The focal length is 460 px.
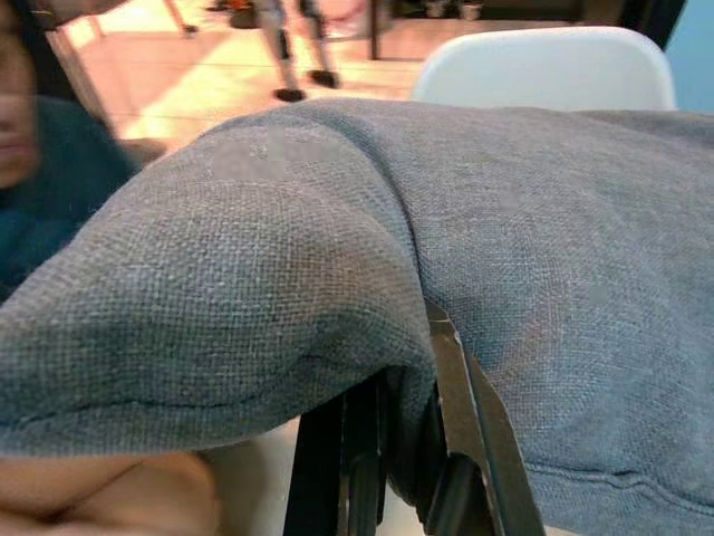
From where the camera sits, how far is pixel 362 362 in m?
0.065

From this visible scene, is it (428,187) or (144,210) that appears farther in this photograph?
(428,187)

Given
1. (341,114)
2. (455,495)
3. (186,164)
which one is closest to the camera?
(455,495)

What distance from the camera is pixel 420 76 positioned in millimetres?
444

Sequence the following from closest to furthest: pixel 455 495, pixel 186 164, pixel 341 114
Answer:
pixel 455 495 < pixel 186 164 < pixel 341 114

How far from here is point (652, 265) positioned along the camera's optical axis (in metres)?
0.107

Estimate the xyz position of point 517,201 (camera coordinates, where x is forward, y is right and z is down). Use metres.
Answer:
(0.112, 0.038, -0.016)

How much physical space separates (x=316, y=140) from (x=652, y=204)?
9.0 cm

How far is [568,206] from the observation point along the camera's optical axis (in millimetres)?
113

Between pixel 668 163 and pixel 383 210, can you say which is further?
pixel 668 163

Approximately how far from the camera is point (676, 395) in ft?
0.319

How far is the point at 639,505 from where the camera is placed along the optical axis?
9.8 centimetres

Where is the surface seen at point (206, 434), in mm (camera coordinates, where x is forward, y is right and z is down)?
(61, -21, 22)

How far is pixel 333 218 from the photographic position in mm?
71

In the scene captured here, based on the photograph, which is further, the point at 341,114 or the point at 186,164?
the point at 341,114

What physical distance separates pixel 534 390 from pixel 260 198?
6.5cm

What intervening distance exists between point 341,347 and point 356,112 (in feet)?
0.316

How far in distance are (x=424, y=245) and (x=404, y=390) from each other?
1.66 inches

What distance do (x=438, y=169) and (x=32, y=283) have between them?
0.092 meters

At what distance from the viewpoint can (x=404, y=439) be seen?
0.074 meters

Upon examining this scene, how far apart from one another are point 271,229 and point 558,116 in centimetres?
14.2

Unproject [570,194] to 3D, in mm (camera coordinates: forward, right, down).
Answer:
(117, 53, -18)

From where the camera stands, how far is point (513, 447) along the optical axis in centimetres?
6.6
